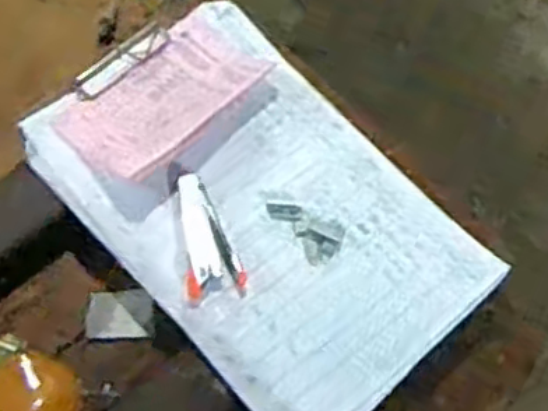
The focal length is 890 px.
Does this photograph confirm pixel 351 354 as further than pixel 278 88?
No

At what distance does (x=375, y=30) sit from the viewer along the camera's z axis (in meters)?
2.010

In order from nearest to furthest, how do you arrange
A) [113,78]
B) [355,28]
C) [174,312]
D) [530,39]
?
[174,312]
[113,78]
[530,39]
[355,28]

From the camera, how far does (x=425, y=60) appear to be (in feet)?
6.369

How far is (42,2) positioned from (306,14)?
1.293m

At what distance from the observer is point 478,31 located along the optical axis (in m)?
1.888

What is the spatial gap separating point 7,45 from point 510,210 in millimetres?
1188

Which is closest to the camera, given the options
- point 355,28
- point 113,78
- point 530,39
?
point 113,78

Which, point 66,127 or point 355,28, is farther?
point 355,28

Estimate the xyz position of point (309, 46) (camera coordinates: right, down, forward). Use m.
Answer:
(0.082, -0.368, 2.048)

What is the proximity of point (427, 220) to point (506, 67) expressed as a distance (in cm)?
122.2

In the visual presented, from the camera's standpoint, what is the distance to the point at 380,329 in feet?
2.177

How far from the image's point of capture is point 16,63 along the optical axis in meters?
0.785

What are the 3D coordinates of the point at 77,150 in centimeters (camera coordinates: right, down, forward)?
(-15.4, -4.3, 68.3)

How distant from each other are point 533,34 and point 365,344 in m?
1.320

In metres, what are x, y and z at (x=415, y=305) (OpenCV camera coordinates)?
(0.103, 0.072, 0.673)

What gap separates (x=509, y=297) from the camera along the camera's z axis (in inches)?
64.00

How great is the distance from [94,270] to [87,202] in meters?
0.057

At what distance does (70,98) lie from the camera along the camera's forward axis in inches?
27.69

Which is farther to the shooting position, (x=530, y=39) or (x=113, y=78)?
(x=530, y=39)

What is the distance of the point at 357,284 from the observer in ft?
2.223

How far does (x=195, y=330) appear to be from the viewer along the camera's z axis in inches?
25.56

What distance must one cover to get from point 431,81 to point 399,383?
53.49 inches
